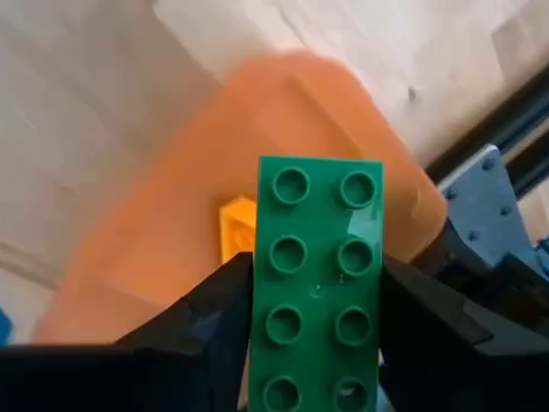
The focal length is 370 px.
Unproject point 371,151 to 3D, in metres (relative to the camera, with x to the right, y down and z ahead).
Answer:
(0.061, -0.034, 0.235)

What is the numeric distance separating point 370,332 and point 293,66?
151 millimetres

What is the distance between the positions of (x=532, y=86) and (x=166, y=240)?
262 millimetres

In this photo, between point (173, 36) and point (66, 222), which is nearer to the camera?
point (173, 36)

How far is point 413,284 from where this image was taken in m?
0.081

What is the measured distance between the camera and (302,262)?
0.283 feet

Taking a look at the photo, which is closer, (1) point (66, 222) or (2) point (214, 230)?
(1) point (66, 222)

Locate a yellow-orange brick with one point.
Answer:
(237, 224)

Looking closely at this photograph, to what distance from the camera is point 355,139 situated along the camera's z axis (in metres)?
0.229

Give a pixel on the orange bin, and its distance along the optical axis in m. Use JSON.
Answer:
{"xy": [200, 196], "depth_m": 0.218}

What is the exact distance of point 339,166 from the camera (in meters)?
0.091

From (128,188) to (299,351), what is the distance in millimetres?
150

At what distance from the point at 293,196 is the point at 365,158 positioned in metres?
0.158

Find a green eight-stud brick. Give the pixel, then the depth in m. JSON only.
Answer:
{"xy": [317, 285], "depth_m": 0.089}

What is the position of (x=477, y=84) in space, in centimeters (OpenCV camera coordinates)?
(13.2, -7.9, 23.8)

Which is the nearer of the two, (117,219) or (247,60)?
(247,60)

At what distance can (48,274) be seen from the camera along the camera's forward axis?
0.216 meters

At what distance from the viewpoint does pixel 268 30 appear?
18.3 cm

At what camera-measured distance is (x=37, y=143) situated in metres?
0.178

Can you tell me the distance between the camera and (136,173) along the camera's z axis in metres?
0.200
